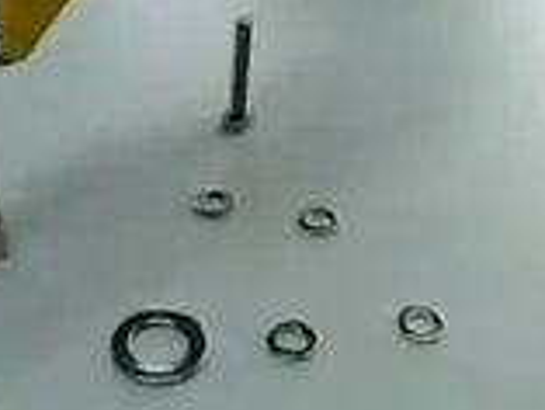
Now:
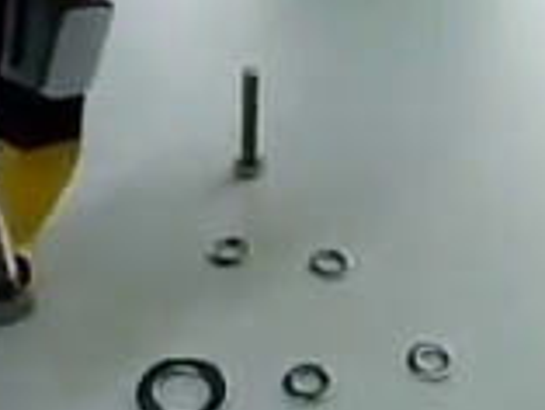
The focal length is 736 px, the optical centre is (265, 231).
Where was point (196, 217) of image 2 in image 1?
[180, 168]
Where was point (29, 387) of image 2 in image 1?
[0, 336]
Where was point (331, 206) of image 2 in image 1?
[321, 163]
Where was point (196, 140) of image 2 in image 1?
[182, 95]
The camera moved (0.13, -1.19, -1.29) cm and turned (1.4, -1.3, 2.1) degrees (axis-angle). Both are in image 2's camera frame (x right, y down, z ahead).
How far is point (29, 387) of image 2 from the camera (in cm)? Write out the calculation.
Same point in image 1: (0, 336)
Lens distortion: too large to triangulate
Estimated depth: about 27.2 cm
